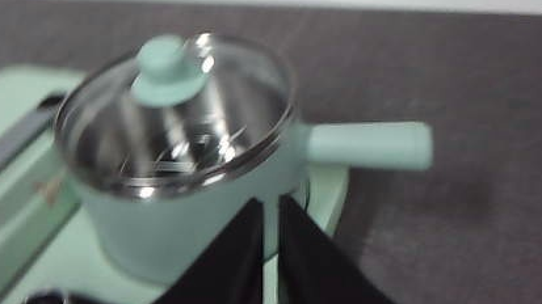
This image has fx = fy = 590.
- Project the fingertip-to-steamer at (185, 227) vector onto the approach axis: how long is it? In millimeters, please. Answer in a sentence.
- Along the gripper's pointing direction, the steamer at (185, 227) lies ahead of the fingertips by 181 mm.
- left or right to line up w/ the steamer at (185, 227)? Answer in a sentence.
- To bring the tool in line with the steamer at (185, 227), nudge it left.
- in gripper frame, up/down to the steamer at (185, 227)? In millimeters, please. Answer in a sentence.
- Seen from the wrist camera, the steamer at (185, 227) sits off the gripper axis vertically, at 133 mm down.
